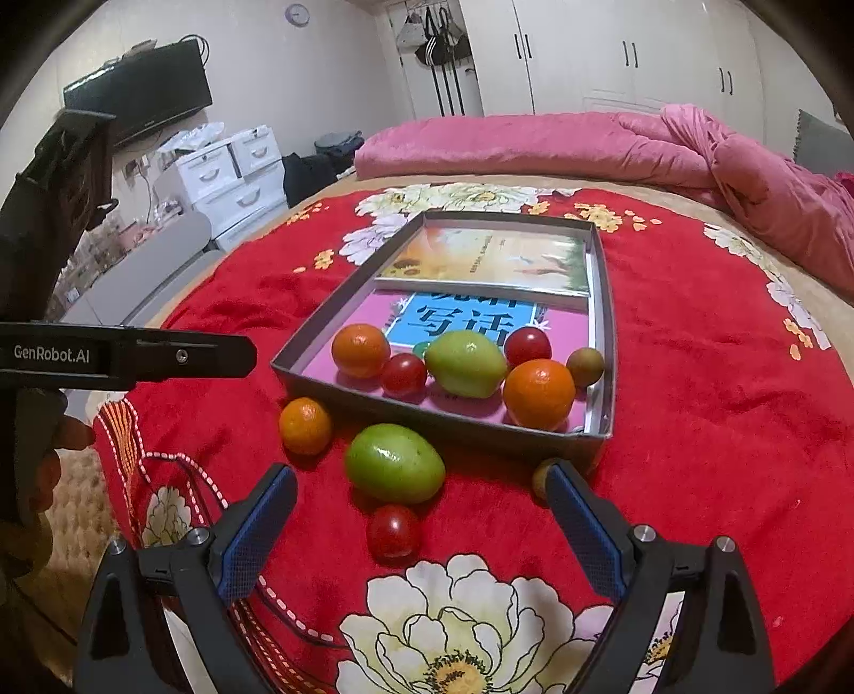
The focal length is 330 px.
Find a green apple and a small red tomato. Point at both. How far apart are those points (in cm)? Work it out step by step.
Green apple: pixel (393, 463), depth ~ 15.8 cm
Small red tomato: pixel (393, 526), depth ~ 15.0 cm
Offset across the image ~ 3.1 cm
Depth offset = 15.8 - 15.0 = 0.8 cm
Straight-line distance = sqrt(offset across the image**2 + depth offset**2) = sqrt(3.1**2 + 0.8**2) = 3.2 cm
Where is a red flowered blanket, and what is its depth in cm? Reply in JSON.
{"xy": [704, 420], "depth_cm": 15.7}
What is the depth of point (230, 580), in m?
0.058
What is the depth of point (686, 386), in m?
0.178
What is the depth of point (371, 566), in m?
0.149
